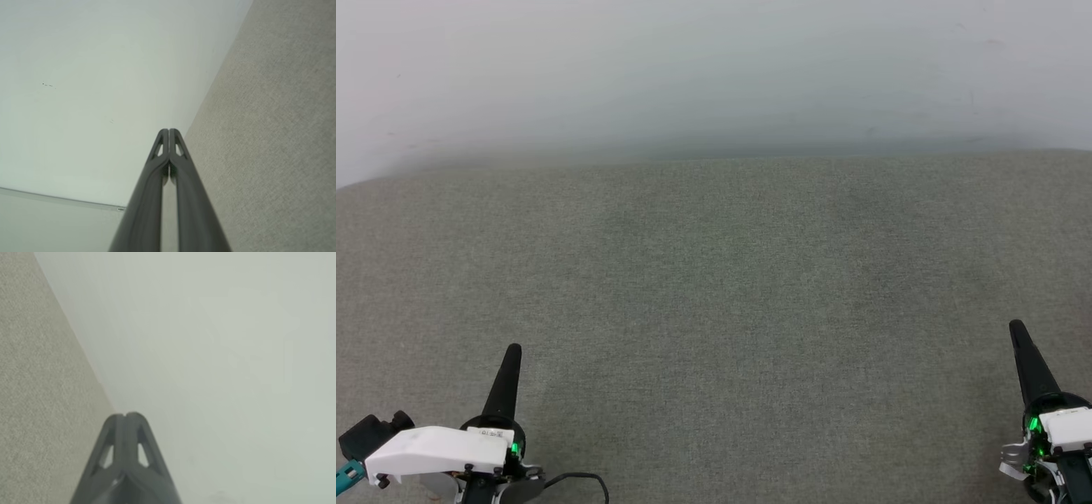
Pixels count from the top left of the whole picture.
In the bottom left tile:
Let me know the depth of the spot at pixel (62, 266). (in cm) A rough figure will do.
Roughly 56 cm
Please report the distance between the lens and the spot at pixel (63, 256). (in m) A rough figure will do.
Roughly 0.56 m
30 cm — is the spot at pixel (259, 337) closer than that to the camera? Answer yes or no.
No
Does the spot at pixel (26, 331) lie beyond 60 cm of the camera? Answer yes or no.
No
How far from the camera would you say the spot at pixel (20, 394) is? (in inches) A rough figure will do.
Roughly 10 in
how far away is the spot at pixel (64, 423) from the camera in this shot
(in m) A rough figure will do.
Roughly 0.30 m
